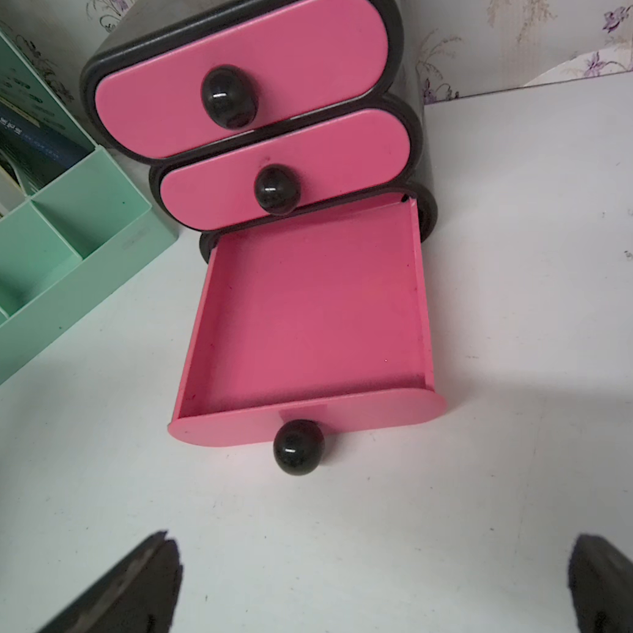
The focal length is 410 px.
(1) Which object is smaller, the pink drawer at 351,153 or the knob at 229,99, in terms of real physical size?
[a] the pink drawer [b] the knob
Solution: b
(2) Where is the pink drawer at 351,153 relative to the knob in the image, left or right?
[a] right [b] left
Solution: a
